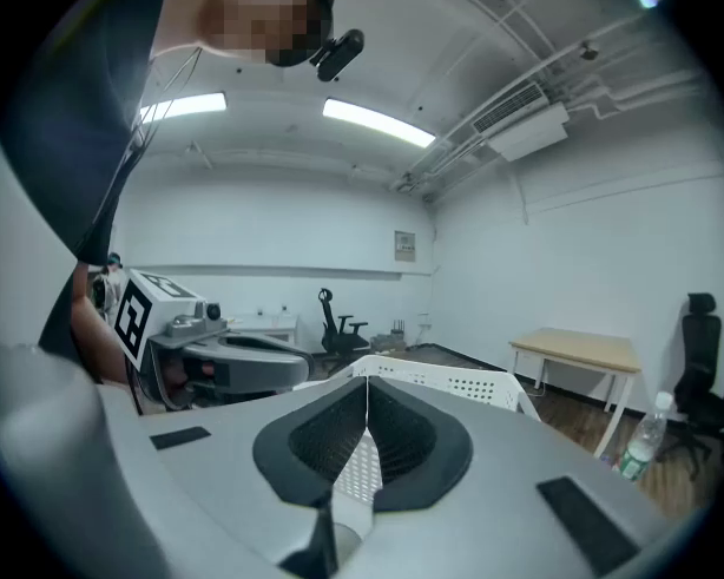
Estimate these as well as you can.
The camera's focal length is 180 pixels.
Q: What's the distance from my viewpoint to the spot at (235, 300)? (in centimetres) Round it.
A: Looks like 230 cm.
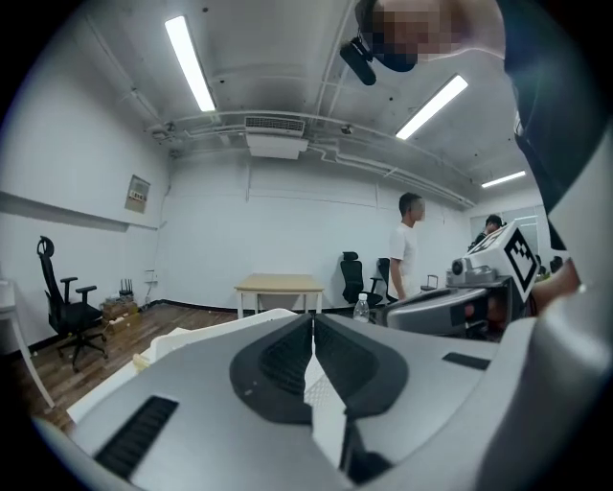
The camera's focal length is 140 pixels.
Q: What's the distance from my viewpoint to the spot at (411, 219)? (in centimetres) Round it.
A: Looks like 116 cm.
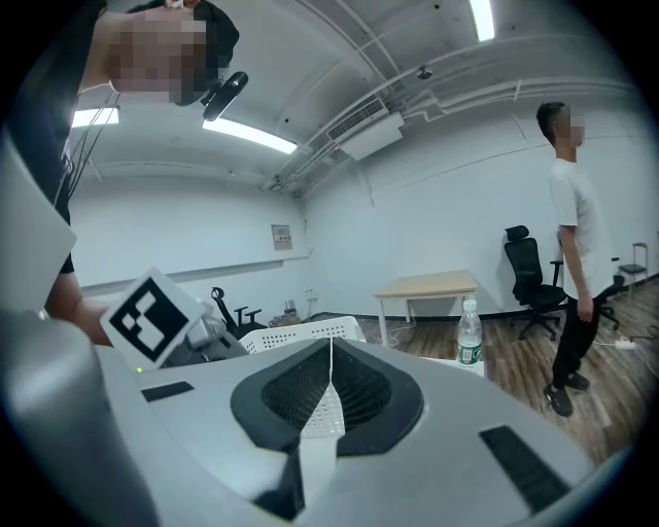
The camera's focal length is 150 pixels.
Q: What's the distance from my viewpoint to the spot at (404, 350)? (in centimetres) Round it.
A: Looks like 161 cm.
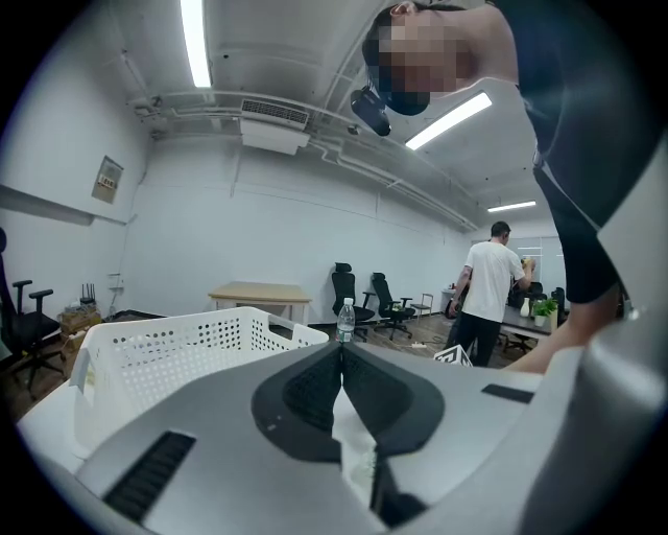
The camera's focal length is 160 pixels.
Q: What's the distance from my viewpoint to the spot at (215, 368)? (in centimetres) Round it.
A: Looks like 28 cm.
